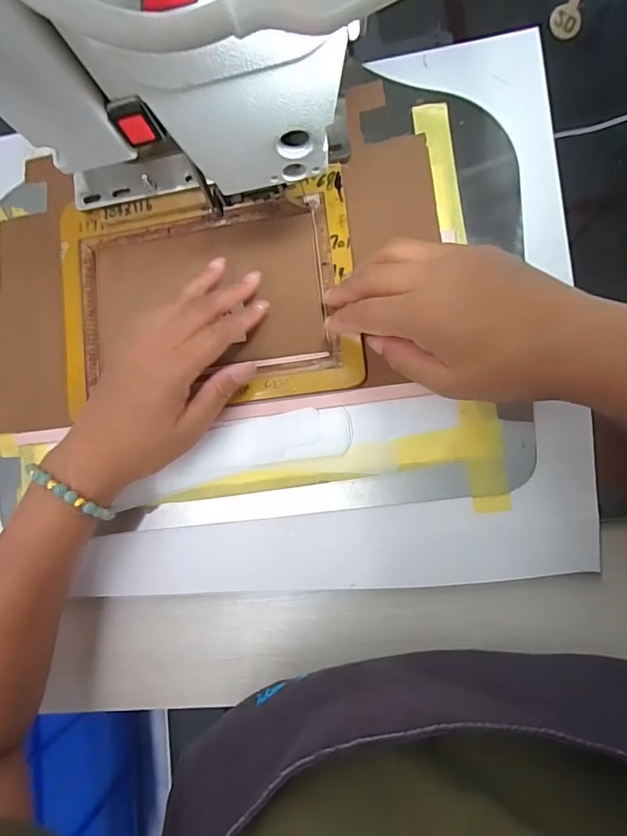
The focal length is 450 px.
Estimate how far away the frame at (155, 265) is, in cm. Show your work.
Edge pixels: (62, 302), (353, 267)
True size: about 22.4 cm
Size in pixels = sqrt((353 - 62)^2 + (302 - 267)^2) = 293 px
Depth = focal length * true size / size in pixels = 450 * 22.4 / 293 = 34.4 cm
